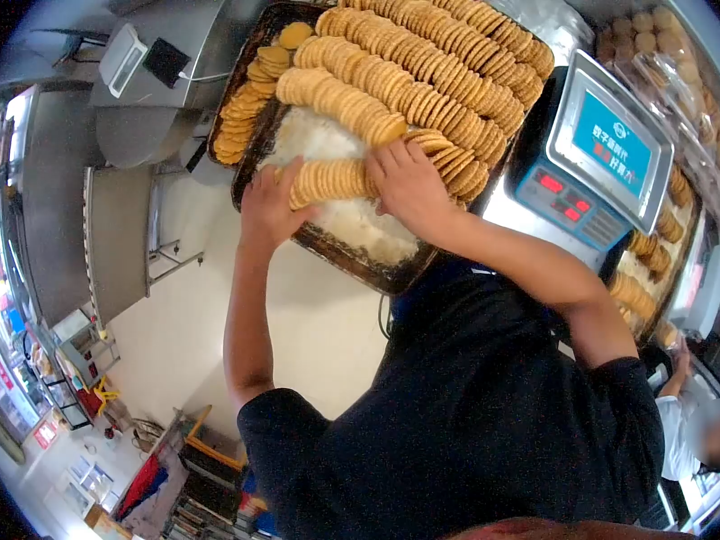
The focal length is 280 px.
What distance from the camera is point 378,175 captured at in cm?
39.1

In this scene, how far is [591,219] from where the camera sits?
1.493ft

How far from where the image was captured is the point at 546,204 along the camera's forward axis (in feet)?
1.63

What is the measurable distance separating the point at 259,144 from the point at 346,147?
0.17 metres

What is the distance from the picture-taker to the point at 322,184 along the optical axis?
0.45 metres

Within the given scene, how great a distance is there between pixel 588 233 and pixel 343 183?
0.57 m

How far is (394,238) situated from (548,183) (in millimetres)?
345

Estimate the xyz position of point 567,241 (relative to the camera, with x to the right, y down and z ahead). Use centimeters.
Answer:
(51.2, -7.0, 54.5)

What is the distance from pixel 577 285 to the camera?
0.28 metres

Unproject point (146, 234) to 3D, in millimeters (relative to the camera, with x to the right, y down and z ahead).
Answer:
(-1056, -167, 1063)

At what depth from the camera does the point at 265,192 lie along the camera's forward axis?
43.3 cm

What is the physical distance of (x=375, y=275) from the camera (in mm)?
552

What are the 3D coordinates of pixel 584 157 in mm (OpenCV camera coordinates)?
(431, -217, 372)

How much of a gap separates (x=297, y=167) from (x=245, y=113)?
0.602 ft

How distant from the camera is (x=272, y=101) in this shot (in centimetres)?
44.1

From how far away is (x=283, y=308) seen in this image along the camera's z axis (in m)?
1.56
